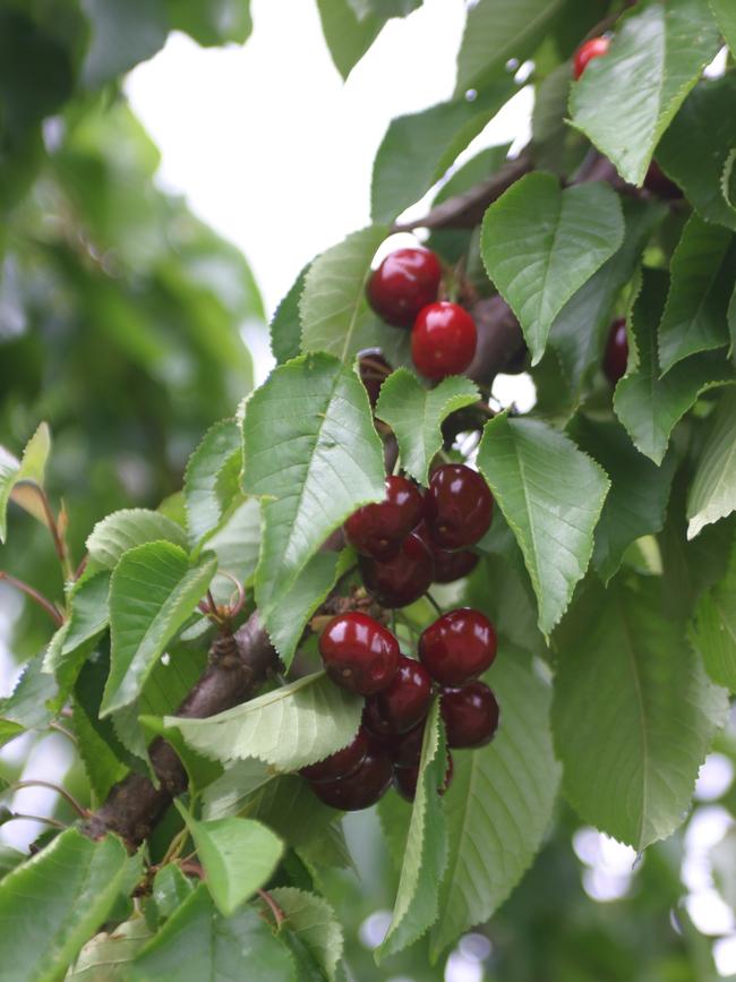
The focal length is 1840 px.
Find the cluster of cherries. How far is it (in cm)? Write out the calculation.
Location: (403, 701)
Endpoints: (326, 803), (473, 611)
Size in the image = √((473 - 326)² + (803 - 611)²) = 242 px
True size ≈ 6.9 cm
Distance from the camera = focal length · true size / size in the image = 1840 · 6.9 / 242 = 52.5 cm
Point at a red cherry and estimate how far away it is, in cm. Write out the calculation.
Location: (386, 520)
Endpoints: (358, 551), (416, 486)
Size in the image = √((416 - 358)² + (551 - 486)²) = 87 px
True size ≈ 2.4 cm
Distance from the camera = focal length · true size / size in the image = 1840 · 2.4 / 87 = 50.8 cm
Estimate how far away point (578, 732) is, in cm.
57.7
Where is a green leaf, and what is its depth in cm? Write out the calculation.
Location: (498, 802)
Endpoints: (435, 956), (528, 659)
Size in the image = √((528 - 435)² + (956 - 659)²) = 311 px
True size ≈ 10.0 cm
Distance from the camera = focal length · true size / size in the image = 1840 · 10.0 / 311 = 59.2 cm
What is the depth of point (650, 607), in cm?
58.2
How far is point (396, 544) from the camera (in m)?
0.50
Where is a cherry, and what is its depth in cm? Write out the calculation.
Location: (458, 506)
Endpoints: (455, 548), (459, 463)
Size in the image = √((459 - 455)² + (548 - 463)²) = 85 px
True size ≈ 2.4 cm
Distance from the camera = focal length · true size / size in the image = 1840 · 2.4 / 85 = 52.0 cm
